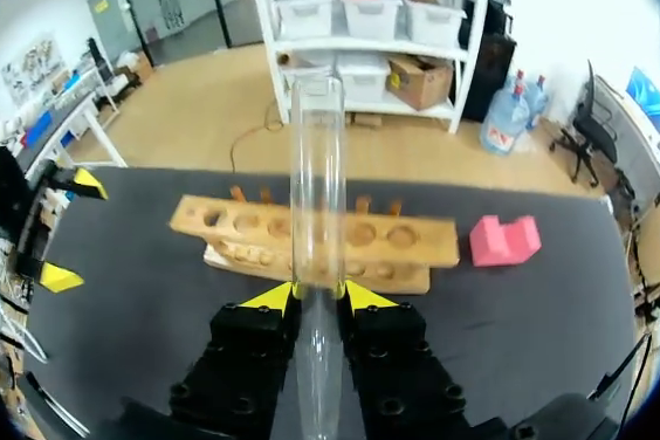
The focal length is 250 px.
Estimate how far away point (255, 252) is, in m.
0.251
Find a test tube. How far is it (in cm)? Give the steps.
Location: (317, 119)
Edges: (293, 265), (343, 265)
Span in the image = 343 - 293 = 50 px
Physical span ~ 2.1 cm
Distance = focal length * physical span / span in the image = 250 * 2.1 / 50 = 10.5 cm
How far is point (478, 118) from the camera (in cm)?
151.1
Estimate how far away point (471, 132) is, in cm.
148.3
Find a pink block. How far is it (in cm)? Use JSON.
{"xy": [510, 243], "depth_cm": 22.4}
